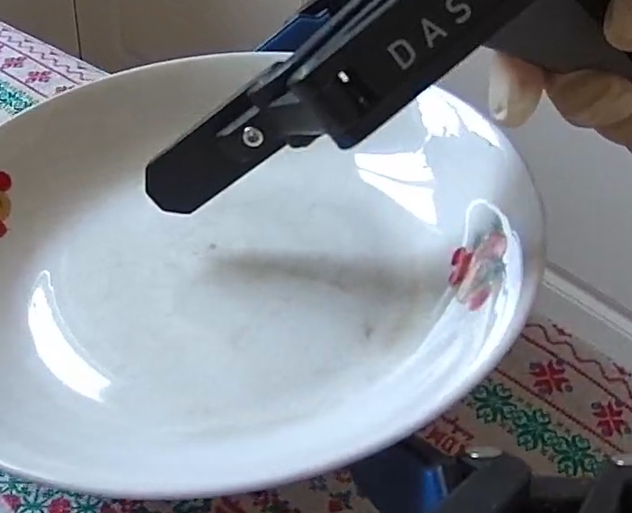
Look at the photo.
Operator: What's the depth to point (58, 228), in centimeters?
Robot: 19.1 centimeters
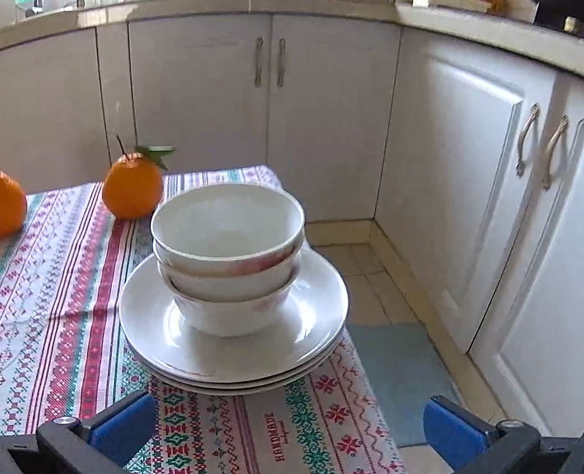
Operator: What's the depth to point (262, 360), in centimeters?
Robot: 28.2 centimeters
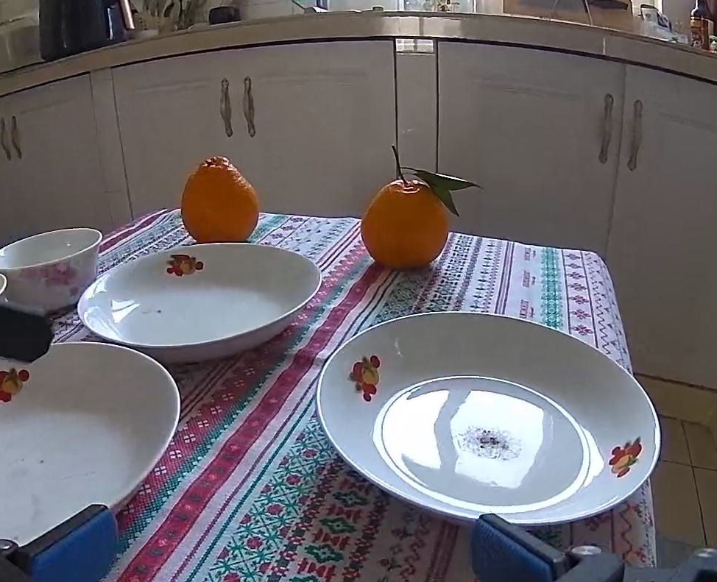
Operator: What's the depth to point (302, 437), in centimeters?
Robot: 28.0 centimeters
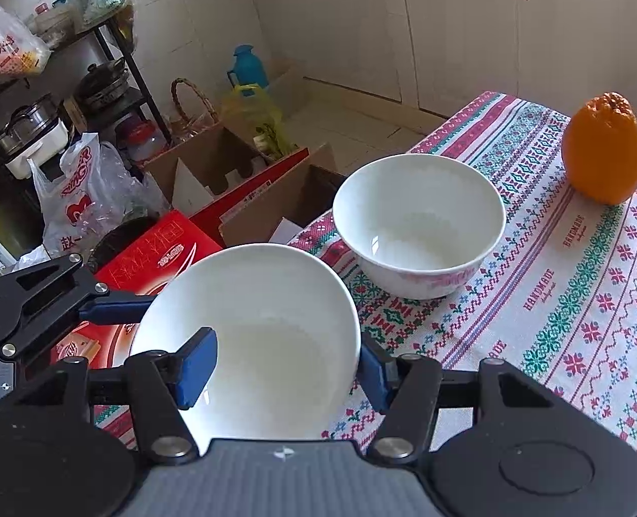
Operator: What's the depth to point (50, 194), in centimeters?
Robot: 86.7 centimeters
